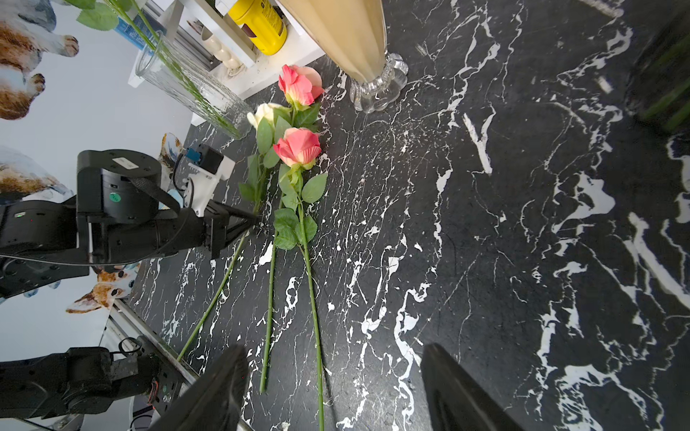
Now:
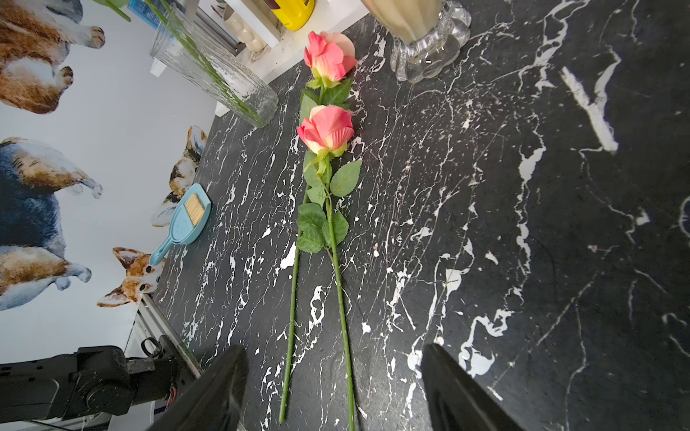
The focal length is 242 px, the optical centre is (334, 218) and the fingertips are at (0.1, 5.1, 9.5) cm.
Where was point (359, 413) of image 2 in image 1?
[325, 372]
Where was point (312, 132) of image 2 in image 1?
[286, 150]
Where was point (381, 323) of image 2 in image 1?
[342, 302]
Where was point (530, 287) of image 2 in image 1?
[441, 266]
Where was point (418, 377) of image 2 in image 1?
[368, 338]
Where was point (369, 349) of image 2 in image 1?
[334, 322]
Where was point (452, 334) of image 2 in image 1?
[392, 304]
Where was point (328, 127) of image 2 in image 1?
[300, 146]
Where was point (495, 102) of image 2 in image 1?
[422, 134]
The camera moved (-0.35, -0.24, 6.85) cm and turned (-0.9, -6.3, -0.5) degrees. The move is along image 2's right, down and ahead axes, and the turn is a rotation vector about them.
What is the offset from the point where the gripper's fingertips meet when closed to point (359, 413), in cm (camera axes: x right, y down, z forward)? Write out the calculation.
Match in image 1: (325, 372)
Lens distortion: small
Without the rotation = (325, 372) rotated by (0.9, 6.3, 0.5) degrees = (350, 367)
Parallax in y = 367 - 413 = -46 px
Pixels from centre = 367 - 218 = 149 px
Depth = (focal length · move down - pixels from centre · move ahead) / parallax = (242 · (-0.24) - 149 · 6.85) / (-46) = (-58.08 - 1020.65) / (-46) = -1078.73 / (-46) = 23.5 cm
Right of the camera ≈ 2.4 cm
Down from the camera ≈ 17.7 cm
From the fingertips = (right, down, depth) - fingertips = (2.4, 17.7, 23.5) - (0.1, 5.1, 9.5) = (2.3, 12.6, 14.0) cm
Between the fingers? no
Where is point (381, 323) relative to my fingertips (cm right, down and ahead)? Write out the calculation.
Match in image 1: (342, 302)
Lens distortion: small
Without the rotation = (342, 302) rotated by (0.9, 6.3, 0.5) degrees = (368, 299)
Parallax in y = 299 - 323 = -24 px
Pixels from centre = 299 - 218 = 81 px
Depth = (focal length · move down - pixels from centre · move ahead) / parallax = (242 · (-0.24) - 81 · 6.85) / (-24) = (-58.08 - 554.85) / (-24) = -612.93 / (-24) = 25.5 cm
Right of the camera ≈ 5.0 cm
Down from the camera ≈ 10.4 cm
From the fingertips = (right, down, depth) - fingertips = (5.0, 10.4, 25.5) - (0.1, 5.1, 9.5) = (4.9, 5.3, 16.0) cm
Between the fingers? no
